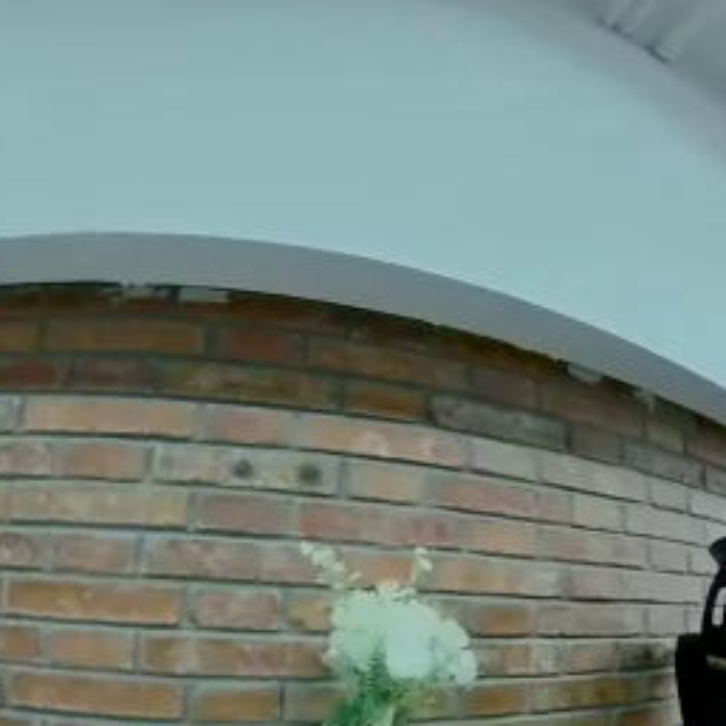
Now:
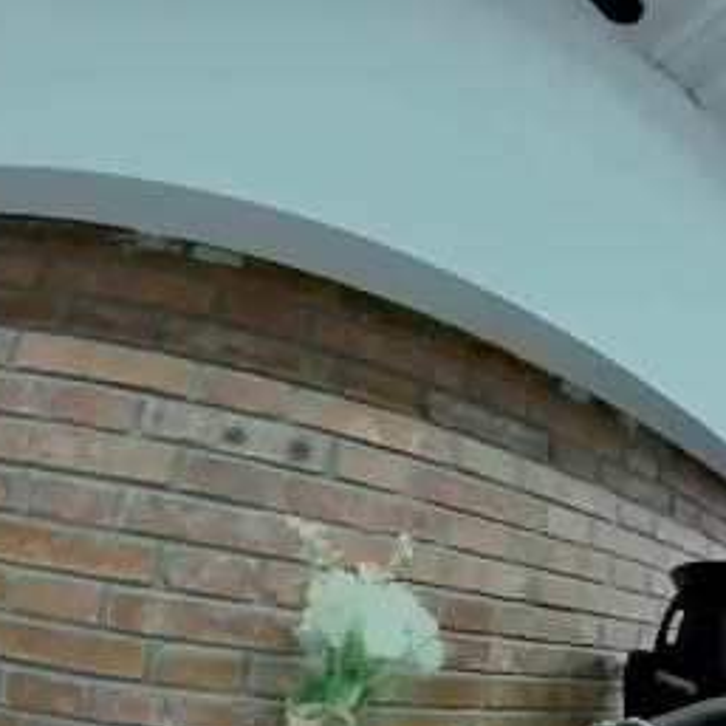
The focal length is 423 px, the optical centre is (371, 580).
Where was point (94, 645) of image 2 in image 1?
[132, 690]
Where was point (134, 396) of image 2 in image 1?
[141, 444]
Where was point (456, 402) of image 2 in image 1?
[462, 403]
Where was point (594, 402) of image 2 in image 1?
[606, 382]
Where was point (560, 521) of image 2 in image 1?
[588, 509]
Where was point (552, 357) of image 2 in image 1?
[554, 342]
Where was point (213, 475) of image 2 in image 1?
[227, 511]
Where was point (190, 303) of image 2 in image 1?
[183, 345]
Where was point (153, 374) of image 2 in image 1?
[157, 420]
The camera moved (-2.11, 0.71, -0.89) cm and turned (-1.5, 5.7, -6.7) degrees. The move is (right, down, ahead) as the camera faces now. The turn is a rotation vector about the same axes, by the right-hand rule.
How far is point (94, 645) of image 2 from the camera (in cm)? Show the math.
Same point in image 1: (132, 690)
Lens distortion: too large to triangulate
Depth by eye ≈ 45.0 cm
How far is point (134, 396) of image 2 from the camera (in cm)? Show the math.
Same point in image 1: (141, 444)
Lens distortion: too large to triangulate
Depth by eye ≈ 45.0 cm
